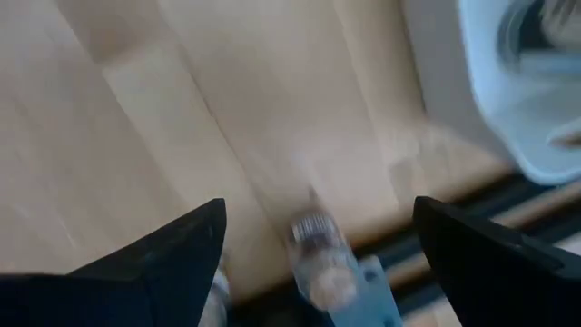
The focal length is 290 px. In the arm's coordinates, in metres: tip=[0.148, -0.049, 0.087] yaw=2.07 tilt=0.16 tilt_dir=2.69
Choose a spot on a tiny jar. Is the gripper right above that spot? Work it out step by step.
Tiny jar: at (317, 254)
Spot straight below the gripper: (287, 153)
Error right in the image ≈ 0.012 m
Error up in the image ≈ -0.051 m
Image right, in the arm's axes = (cos(yaw), sin(yaw)) = (cos(2.07), sin(2.07)) = (-0.479, 0.878)
Image up, in the arm's axes = (-sin(yaw), cos(yaw)) = (-0.878, -0.479)
Move = error right · image right + error up · image up = 0.012 · (-0.479, 0.878) + (-0.051) · (-0.878, -0.479) = (0.039, 0.035) m
Target = tip + move = (0.148, -0.049) + (0.039, 0.035) = (0.187, -0.014) m
Length of the move = √(0.039² + 0.035²) = 0.052 m
Lined up (within 0.02 m)? 0.052 ≥ 0.02, so no
